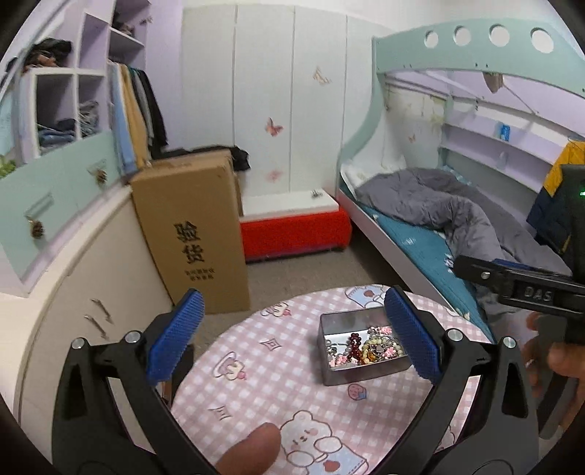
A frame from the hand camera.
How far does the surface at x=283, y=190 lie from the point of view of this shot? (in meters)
1.7 m
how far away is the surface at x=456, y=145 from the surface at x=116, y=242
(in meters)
2.5 m
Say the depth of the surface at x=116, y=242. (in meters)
0.6 m
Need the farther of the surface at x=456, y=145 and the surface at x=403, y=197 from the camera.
The surface at x=456, y=145
